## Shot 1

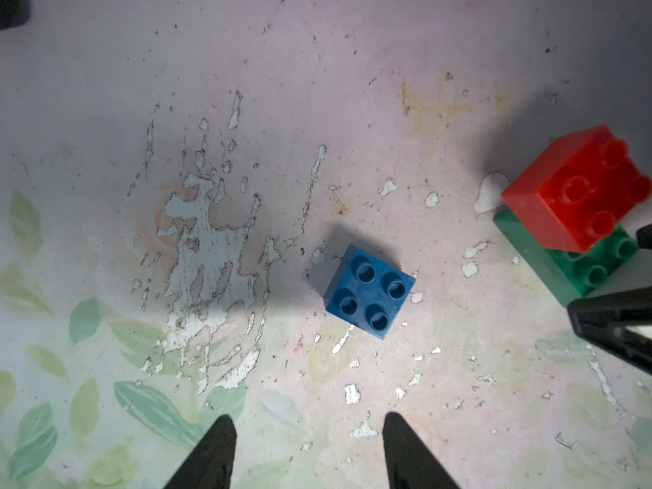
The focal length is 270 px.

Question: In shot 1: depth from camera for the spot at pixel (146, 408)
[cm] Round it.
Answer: It's about 15 cm away.

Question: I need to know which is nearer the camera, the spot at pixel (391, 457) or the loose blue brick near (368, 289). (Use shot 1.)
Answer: Closer: the spot at pixel (391, 457)

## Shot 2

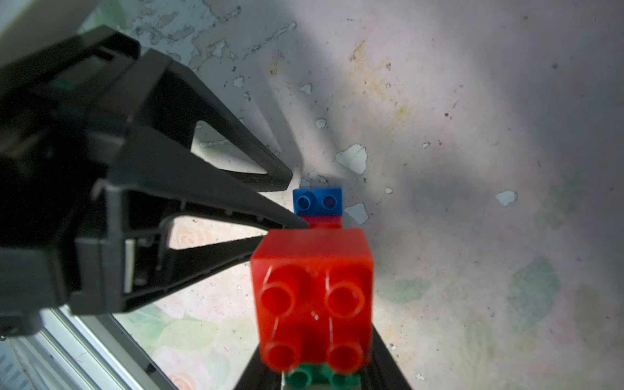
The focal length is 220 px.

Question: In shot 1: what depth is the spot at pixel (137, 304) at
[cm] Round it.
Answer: Maybe 14 cm.

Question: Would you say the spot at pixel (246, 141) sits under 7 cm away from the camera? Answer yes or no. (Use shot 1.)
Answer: no

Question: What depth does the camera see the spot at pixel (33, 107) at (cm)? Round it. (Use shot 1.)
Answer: Looks like 12 cm.

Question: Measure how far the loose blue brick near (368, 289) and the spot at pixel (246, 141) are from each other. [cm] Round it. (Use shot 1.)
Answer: It comes to 9 cm.

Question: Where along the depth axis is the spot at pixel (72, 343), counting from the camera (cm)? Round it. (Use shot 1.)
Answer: Around 14 cm.

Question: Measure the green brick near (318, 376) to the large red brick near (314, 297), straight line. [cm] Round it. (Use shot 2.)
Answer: 3 cm or so.

